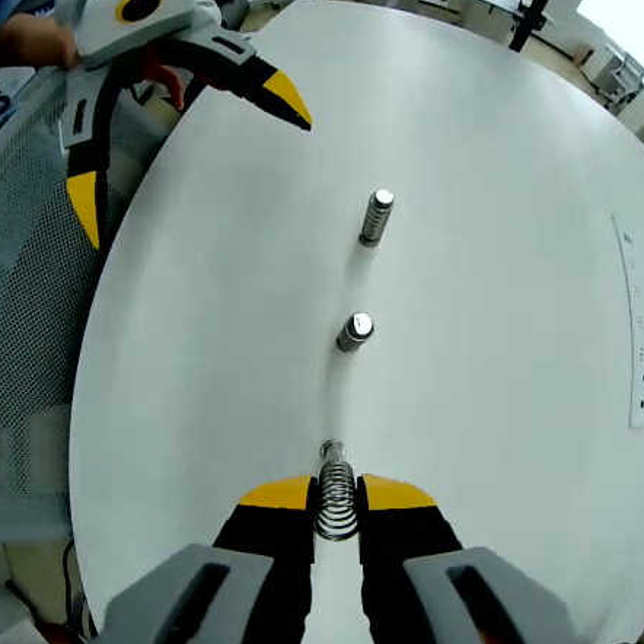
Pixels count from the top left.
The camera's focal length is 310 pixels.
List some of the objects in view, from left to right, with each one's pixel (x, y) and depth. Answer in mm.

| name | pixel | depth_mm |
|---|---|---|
| metal cylinder | [359, 327] | 158 |
| metal cylinder | [379, 206] | 177 |

